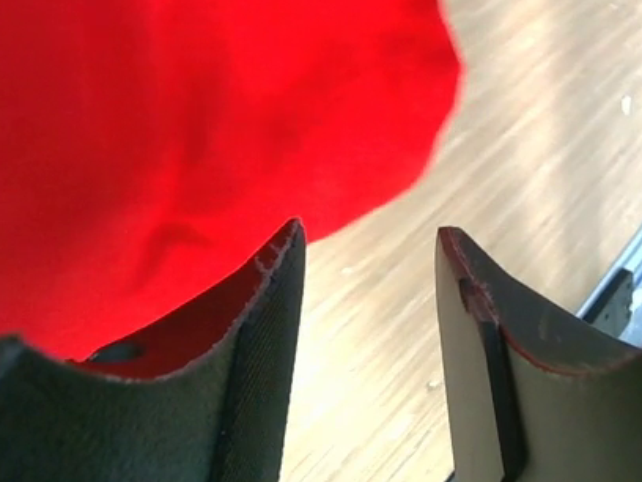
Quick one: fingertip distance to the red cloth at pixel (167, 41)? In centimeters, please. roughly 7.4 centimeters
